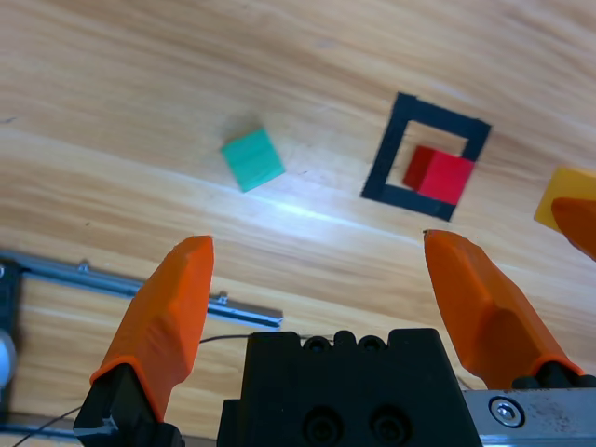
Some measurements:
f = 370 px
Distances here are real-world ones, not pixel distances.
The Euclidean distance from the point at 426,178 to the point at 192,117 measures twenty-one centimetres.
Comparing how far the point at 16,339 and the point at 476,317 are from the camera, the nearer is the point at 476,317.
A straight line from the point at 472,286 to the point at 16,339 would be forty-four centimetres long.
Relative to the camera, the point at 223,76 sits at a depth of thirty-one centimetres.
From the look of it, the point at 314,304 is thirty-nine centimetres from the camera.
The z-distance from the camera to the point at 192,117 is thirty-two centimetres.
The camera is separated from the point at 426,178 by thirty-two centimetres.
